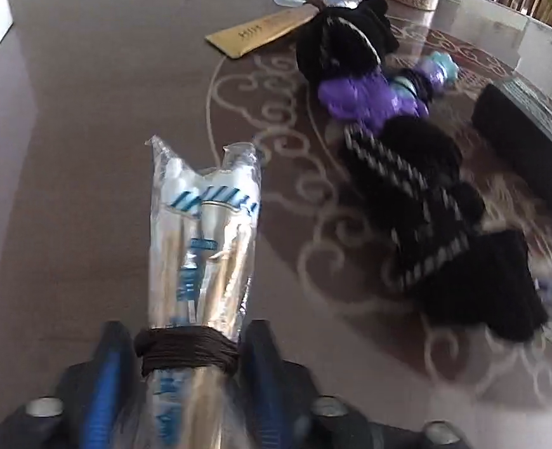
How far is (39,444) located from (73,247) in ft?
0.31

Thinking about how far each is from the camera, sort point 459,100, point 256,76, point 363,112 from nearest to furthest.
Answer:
point 363,112 < point 256,76 < point 459,100

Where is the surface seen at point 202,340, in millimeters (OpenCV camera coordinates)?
(-19, 31, 100)

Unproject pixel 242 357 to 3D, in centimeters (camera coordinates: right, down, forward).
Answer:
(-0.8, 3.7, 10.6)

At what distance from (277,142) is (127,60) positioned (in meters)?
0.11

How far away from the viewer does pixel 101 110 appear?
18.3 cm

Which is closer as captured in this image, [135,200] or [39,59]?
[135,200]

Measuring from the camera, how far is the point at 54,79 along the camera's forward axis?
0.20 m

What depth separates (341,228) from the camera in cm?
16.3

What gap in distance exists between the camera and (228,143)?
0.18 m

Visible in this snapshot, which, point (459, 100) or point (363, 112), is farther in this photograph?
point (459, 100)

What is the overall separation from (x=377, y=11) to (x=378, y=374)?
0.20m

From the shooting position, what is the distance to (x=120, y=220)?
0.15 metres

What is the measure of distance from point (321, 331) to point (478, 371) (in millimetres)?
71

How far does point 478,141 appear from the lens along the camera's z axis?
225mm

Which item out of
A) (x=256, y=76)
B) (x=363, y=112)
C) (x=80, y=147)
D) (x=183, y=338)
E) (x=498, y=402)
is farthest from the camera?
(x=256, y=76)

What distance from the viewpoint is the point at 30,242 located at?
132 mm

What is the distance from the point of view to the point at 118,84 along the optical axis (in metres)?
0.20

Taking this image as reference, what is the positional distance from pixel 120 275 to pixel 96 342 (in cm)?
2.7

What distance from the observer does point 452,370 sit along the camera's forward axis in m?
0.14

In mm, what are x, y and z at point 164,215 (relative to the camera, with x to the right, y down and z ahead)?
(-33, -3, 112)

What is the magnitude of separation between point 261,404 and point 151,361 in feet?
0.11

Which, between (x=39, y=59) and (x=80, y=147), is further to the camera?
(x=39, y=59)
